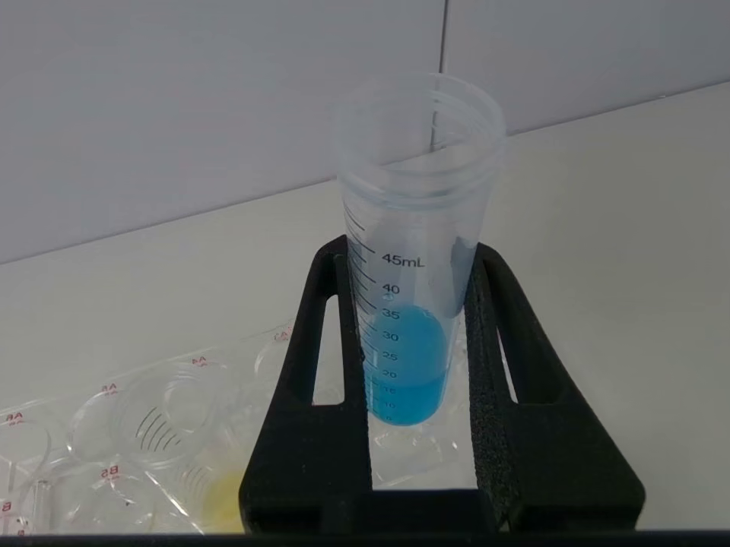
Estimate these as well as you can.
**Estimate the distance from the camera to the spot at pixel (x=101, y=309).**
Somewhere near 12.6 in.

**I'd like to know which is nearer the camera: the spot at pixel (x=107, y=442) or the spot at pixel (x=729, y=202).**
The spot at pixel (x=107, y=442) is closest.

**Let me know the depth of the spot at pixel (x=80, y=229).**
The spot at pixel (x=80, y=229) sits about 13.9 in away.

